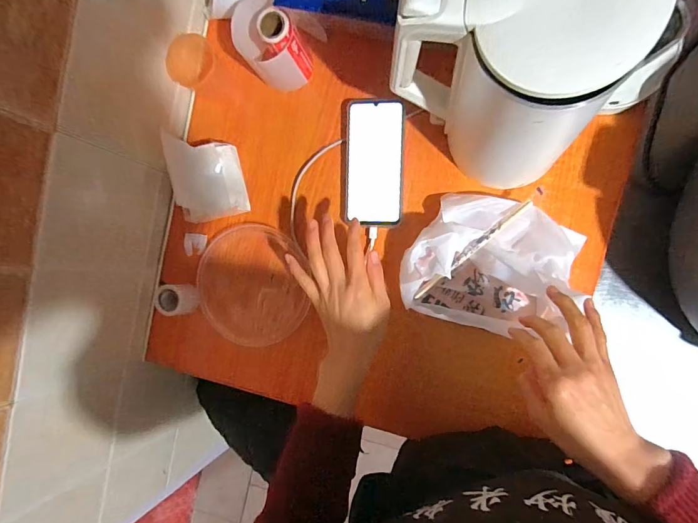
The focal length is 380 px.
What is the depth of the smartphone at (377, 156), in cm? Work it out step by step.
Edge pixels: (374, 100), (372, 225)
Actual span parallel to the image plane ≈ 17.0 cm
Span in pixels = √((374 - 372)² + (225 - 100)²) = 125 px
Depth = focal length · actual span / span in pixels = 380 · 17.0 / 125 = 51.7 cm
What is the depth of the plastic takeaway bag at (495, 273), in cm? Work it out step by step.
Edge pixels: (401, 296), (590, 296)
Actual span parallel to the image plane ≈ 24.0 cm
Span in pixels = 590 - 401 = 189 px
Depth = focal length · actual span / span in pixels = 380 · 24.0 / 189 = 48.3 cm
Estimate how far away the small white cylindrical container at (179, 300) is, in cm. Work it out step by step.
Edge pixels: (153, 300), (199, 300)
Actual span parallel to the image plane ≈ 6.7 cm
Span in pixels = 199 - 153 = 46 px
Depth = focal length · actual span / span in pixels = 380 · 6.7 / 46 = 55.3 cm
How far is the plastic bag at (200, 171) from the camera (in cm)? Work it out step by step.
Edge pixels: (170, 133), (190, 221)
Actual span parallel to the image plane ≈ 12.6 cm
Span in pixels = √((190 - 170)² + (221 - 133)²) = 90 px
Depth = focal length · actual span / span in pixels = 380 · 12.6 / 90 = 53.2 cm
